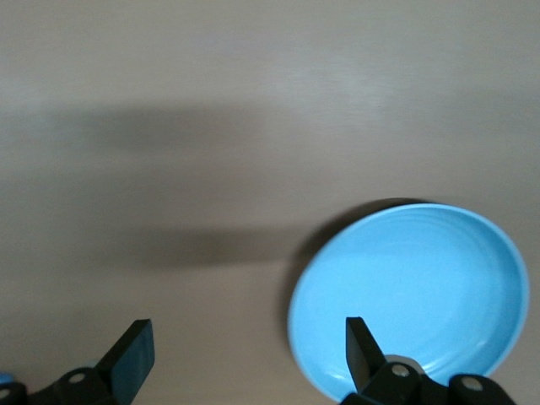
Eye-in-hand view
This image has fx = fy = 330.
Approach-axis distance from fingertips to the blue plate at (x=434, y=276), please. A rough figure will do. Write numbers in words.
four inches
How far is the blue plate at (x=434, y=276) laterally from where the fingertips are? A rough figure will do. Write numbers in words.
right six inches
